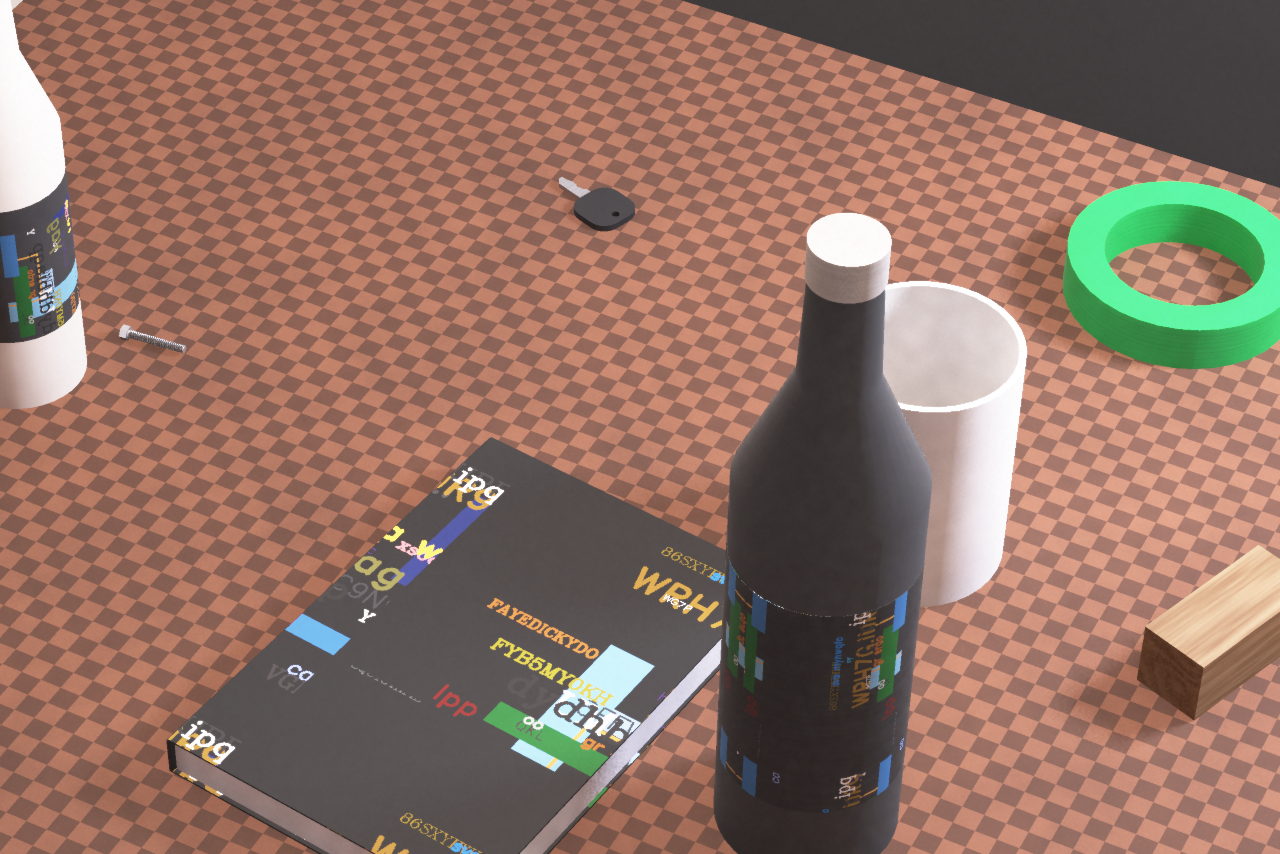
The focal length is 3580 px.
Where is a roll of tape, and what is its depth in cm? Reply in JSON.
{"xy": [1158, 320], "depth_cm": 166.5}
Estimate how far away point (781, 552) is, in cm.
132.5
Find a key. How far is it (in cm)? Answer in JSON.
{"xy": [599, 206], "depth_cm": 175.2}
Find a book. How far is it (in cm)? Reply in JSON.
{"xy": [469, 672], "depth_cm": 149.5}
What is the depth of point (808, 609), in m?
1.339
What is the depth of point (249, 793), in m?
1.455
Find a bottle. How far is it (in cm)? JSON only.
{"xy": [823, 577], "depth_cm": 132.7}
